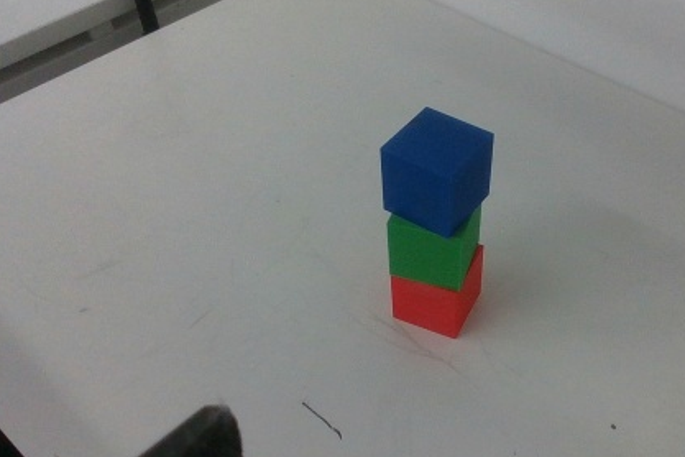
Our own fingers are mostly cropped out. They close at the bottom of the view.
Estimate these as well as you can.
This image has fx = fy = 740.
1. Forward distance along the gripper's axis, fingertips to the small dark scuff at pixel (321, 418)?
Roughly 0.314 m.
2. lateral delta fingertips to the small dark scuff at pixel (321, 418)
My estimate is 0.078 m left.
